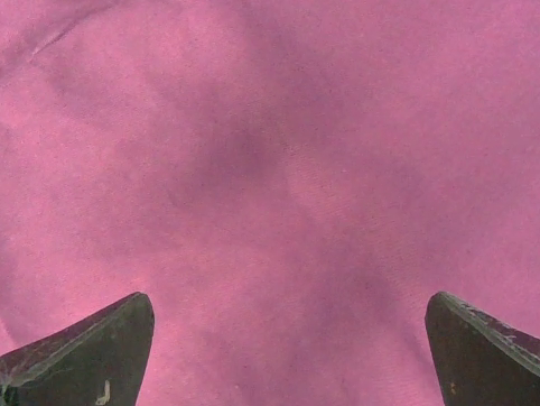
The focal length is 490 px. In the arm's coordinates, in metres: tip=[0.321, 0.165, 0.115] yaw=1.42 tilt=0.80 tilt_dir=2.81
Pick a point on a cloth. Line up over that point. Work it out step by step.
Cloth: pixel (288, 148)
Spot straight below the gripper: (255, 260)
Gap right in the image ≈ 0.019 m
Gap up in the image ≈ 0.057 m
Image right, in the arm's axes = (cos(yaw), sin(yaw)) = (cos(1.42), sin(1.42)) = (0.150, 0.989)
Image up, in the arm's axes = (-sin(yaw), cos(yaw)) = (-0.989, 0.150)
Move = gap right * image right + gap up * image up = 0.019 * (0.150, 0.989) + 0.057 * (-0.989, 0.150) = (-0.054, 0.027) m
Target = tip + move = (0.321, 0.165) + (-0.054, 0.027) = (0.267, 0.192) m
Length of the move = sqrt((-0.054)^2 + 0.027^2) = 0.060 m
Lined up before the move (within 0.02 m)? 0.060 >= 0.02, so no
